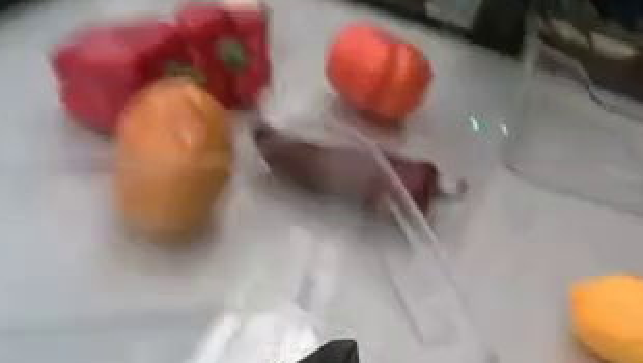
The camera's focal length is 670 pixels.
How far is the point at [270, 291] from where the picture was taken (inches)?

15.3 in

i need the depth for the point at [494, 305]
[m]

0.407 m

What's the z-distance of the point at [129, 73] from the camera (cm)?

45.0 cm

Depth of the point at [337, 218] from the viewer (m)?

0.451 m

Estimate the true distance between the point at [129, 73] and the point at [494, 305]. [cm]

26.5 cm

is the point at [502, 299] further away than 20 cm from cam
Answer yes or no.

yes

